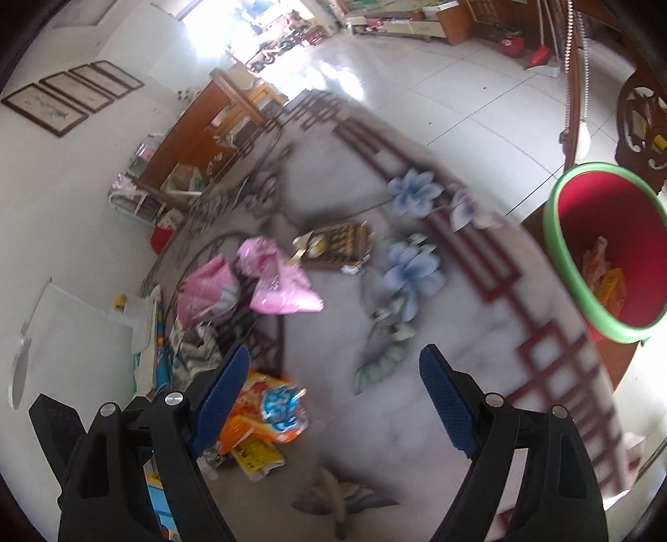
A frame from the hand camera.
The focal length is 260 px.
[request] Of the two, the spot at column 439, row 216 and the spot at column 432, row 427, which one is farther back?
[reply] the spot at column 439, row 216
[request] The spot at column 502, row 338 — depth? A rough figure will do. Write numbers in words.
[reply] seventeen centimetres
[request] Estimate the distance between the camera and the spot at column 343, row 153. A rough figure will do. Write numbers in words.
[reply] thirty-four centimetres
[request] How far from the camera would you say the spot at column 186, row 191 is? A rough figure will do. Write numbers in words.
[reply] one hundred six centimetres
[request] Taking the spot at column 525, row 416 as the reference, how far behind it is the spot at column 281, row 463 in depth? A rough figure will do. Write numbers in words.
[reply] seventeen centimetres
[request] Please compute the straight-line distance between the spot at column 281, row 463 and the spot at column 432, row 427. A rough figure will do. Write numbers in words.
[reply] seventeen centimetres
